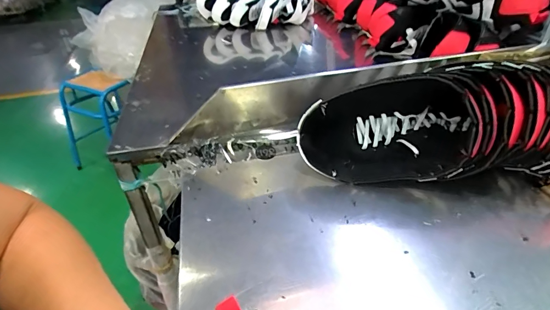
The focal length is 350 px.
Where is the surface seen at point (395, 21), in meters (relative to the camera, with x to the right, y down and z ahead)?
(0.287, -0.317, 0.825)

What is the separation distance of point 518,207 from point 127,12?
1669 mm

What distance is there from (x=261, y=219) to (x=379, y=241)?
151 millimetres

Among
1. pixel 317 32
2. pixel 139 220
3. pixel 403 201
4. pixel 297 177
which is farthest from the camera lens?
pixel 317 32

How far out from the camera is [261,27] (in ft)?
3.934

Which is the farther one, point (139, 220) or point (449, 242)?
point (139, 220)

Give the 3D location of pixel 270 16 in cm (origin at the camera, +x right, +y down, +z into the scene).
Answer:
(-1.6, -46.8, 117.5)

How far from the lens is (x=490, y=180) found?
514 millimetres

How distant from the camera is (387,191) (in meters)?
0.493

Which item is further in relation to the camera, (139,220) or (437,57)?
(139,220)

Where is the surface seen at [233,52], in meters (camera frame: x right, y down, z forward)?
(-0.148, -0.366, 1.242)

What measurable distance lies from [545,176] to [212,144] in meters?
0.495

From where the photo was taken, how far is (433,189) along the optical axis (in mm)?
492

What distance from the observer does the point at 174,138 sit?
0.595m

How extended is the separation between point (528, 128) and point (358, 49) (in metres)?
0.744

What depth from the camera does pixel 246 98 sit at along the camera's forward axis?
1.820 feet

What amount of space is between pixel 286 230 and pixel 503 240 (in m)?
0.260

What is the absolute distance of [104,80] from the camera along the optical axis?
178.2cm

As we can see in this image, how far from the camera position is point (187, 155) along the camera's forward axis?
1.961 feet

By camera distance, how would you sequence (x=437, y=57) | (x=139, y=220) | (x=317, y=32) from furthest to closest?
(x=317, y=32), (x=139, y=220), (x=437, y=57)

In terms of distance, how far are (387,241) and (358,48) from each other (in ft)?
2.721

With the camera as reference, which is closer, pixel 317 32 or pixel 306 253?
pixel 306 253

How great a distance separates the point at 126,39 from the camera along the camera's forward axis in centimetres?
159.6
